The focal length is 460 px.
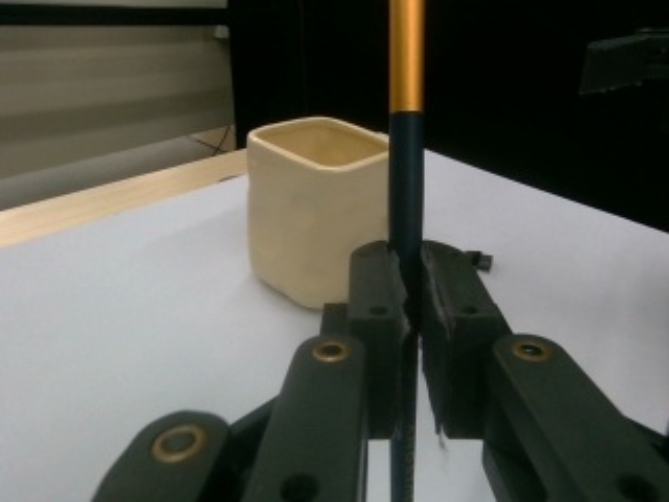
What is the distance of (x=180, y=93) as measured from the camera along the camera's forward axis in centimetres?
161.4

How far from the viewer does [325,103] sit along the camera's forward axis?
1.26 metres

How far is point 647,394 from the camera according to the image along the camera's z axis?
280 mm

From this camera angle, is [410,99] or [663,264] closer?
[410,99]

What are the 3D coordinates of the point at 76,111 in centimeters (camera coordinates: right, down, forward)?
(-76.0, -41.2, 138.2)

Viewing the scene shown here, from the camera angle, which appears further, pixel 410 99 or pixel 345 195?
pixel 345 195

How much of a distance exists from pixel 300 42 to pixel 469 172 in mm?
820

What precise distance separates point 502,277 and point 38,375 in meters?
0.33

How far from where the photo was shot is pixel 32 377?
254 millimetres

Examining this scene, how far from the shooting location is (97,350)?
274mm

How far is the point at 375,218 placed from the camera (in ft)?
1.00

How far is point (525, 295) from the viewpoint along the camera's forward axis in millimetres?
359

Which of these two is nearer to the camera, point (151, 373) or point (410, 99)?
point (410, 99)

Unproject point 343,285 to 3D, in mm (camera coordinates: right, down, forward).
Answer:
(7, 24, 312)

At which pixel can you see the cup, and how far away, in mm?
(310, 210), 274 mm

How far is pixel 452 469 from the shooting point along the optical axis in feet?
0.74

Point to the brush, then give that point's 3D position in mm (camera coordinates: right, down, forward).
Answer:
(404, 63), at (13, -35, 84)

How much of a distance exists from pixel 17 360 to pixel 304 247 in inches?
6.77

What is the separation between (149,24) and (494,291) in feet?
3.51
